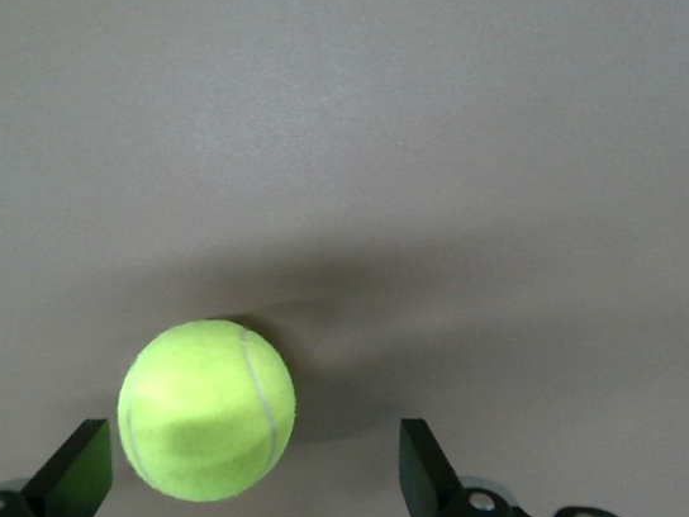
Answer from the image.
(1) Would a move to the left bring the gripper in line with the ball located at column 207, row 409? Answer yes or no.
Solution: yes
